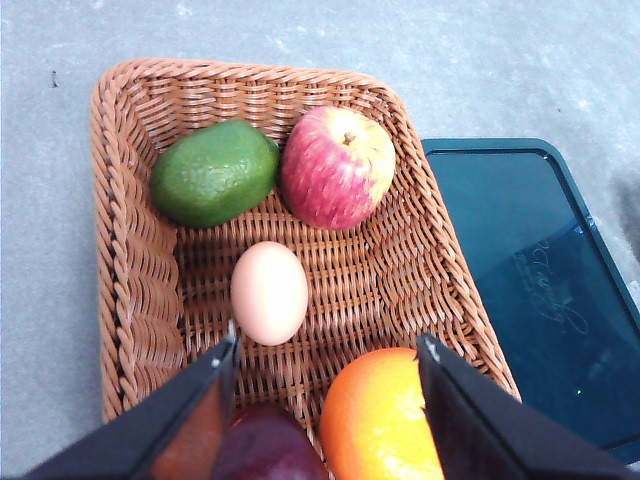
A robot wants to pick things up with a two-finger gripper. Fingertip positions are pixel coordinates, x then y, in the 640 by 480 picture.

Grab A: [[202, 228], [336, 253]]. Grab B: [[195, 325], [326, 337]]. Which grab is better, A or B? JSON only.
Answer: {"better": "B", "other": "slips"}

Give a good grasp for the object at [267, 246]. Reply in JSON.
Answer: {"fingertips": [[208, 302], [315, 303]]}

